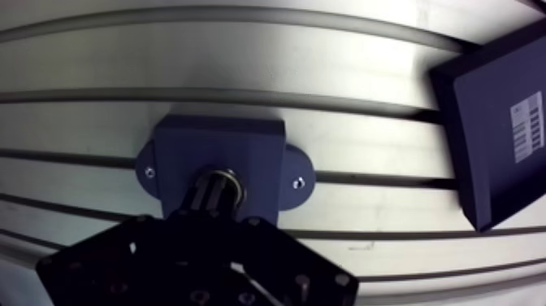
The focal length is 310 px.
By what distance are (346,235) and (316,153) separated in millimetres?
78

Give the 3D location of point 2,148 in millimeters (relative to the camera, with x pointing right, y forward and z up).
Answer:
(-236, 200, 11)

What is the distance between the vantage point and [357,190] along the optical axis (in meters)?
0.211

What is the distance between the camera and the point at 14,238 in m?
0.249

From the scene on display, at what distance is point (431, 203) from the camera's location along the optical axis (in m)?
0.215

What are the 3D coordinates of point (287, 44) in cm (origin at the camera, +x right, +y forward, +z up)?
(1.0, 16.9, 6.7)

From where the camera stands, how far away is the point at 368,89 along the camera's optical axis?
17.9 centimetres

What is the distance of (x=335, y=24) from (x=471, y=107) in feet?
0.308

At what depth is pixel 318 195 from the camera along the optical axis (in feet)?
0.701

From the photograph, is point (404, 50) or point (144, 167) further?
point (144, 167)

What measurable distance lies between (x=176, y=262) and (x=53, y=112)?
0.557ft

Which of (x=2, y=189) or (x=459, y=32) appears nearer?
(x=459, y=32)

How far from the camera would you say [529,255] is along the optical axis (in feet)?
0.814

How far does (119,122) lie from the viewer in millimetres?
191

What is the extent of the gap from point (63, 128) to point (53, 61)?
0.051 m

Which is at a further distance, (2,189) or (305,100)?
(2,189)

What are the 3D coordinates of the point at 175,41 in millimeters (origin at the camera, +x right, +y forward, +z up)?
(-55, 168, 70)

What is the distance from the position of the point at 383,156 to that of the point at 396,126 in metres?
0.022

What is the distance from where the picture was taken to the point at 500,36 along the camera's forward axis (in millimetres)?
156

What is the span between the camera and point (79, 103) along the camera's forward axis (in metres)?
0.185

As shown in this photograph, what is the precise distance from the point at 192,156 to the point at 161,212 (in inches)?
2.86
